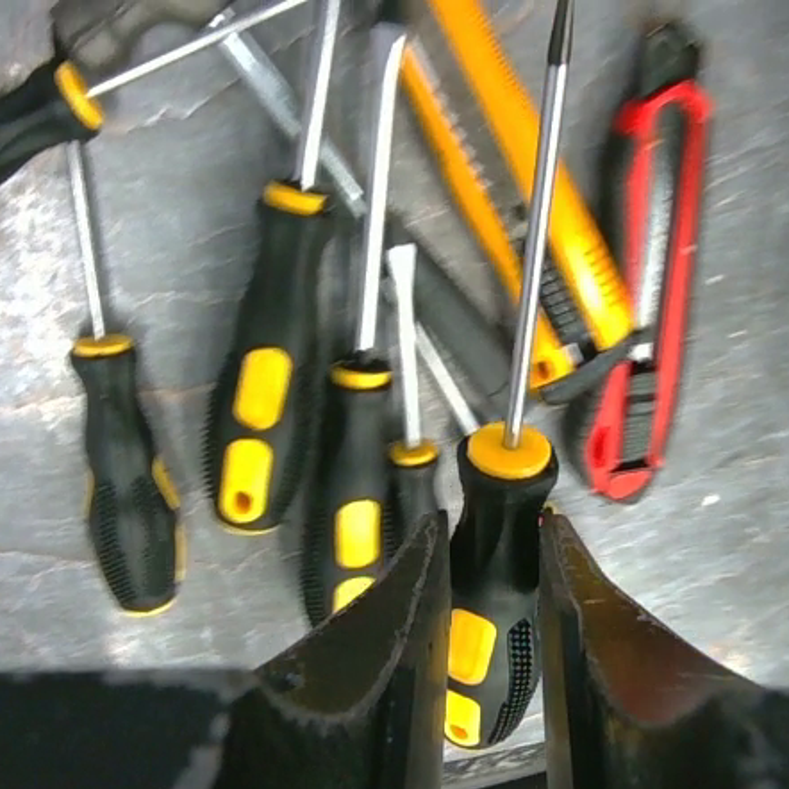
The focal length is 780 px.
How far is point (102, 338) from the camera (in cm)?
21.0
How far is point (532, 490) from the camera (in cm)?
13.1
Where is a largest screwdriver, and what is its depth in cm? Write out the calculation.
Position in the image: (265, 400)
Edge pixels: (240, 531), (326, 101)
Apparent size = √((326 − 240)² + (531 − 101)²) = 439 px
Real size ≈ 12.2 cm
Distance from the camera = focal length × real size / apparent size = 780 × 12.2 / 439 = 21.7 cm
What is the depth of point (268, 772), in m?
0.036
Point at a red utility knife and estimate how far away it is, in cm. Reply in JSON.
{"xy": [618, 420], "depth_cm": 26.9}
